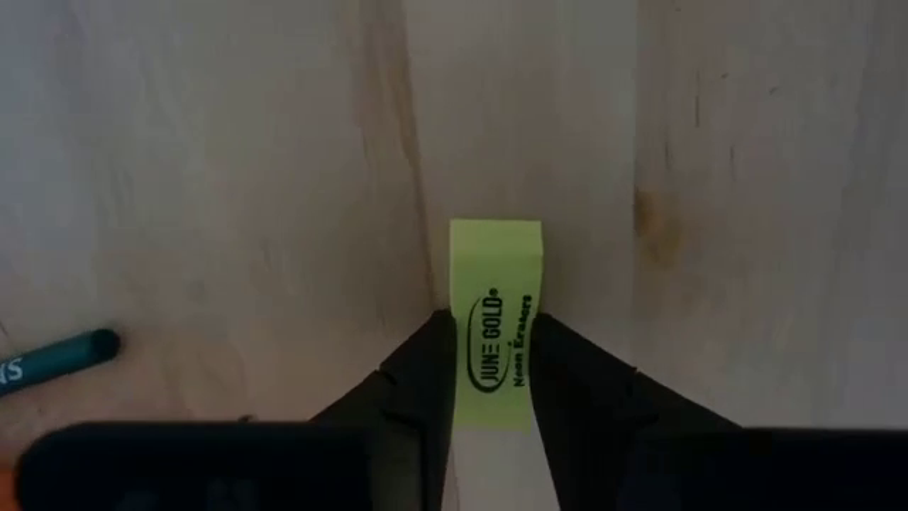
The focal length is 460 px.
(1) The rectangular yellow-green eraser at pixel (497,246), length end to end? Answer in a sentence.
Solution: Along its longest axis, the rectangular yellow-green eraser at pixel (497,246) measures 4.8 cm.
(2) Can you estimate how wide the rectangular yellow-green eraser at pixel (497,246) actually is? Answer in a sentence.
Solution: A gripper closing on the rectangular yellow-green eraser at pixel (497,246) needs an opening of about 1.6 cm.
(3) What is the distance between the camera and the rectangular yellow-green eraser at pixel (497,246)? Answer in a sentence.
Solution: In camera coordinates, the rectangular yellow-green eraser at pixel (497,246) has a depth of 9.7 cm.
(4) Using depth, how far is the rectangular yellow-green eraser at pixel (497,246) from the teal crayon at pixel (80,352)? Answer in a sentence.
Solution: Measured point to point, the rectangular yellow-green eraser at pixel (497,246) and the teal crayon at pixel (80,352) are 9.7 cm apart.
